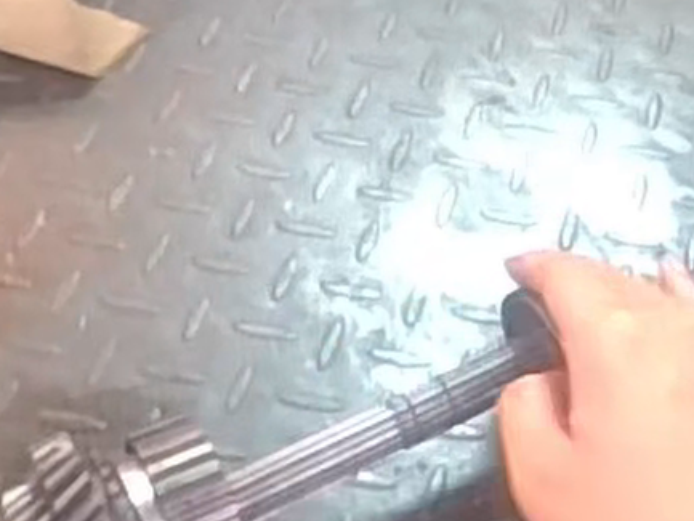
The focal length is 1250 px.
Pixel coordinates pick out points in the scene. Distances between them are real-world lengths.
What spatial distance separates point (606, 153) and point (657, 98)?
4.8cm

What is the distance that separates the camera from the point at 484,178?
1.858 ft

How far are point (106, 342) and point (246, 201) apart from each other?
0.090 metres

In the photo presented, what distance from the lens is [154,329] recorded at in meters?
0.515

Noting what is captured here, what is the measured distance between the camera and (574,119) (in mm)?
591

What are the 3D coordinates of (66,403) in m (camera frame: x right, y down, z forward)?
(-0.104, 0.053, 0.494)

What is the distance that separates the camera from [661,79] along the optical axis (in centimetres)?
60.9

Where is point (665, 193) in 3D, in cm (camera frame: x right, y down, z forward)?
(14.6, -3.1, 56.2)

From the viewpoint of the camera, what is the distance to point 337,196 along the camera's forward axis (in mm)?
560

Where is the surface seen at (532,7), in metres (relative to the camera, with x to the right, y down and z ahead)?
(0.097, -0.133, 0.645)

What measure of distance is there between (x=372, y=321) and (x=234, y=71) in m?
0.162

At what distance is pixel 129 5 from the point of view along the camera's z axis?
63.9cm

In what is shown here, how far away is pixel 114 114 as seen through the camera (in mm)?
591

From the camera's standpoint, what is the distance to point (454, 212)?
555 mm

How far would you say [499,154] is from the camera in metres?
0.576

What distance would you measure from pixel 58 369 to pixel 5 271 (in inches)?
2.18

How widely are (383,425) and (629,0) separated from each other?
1.059 feet

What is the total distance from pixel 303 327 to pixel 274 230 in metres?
0.053
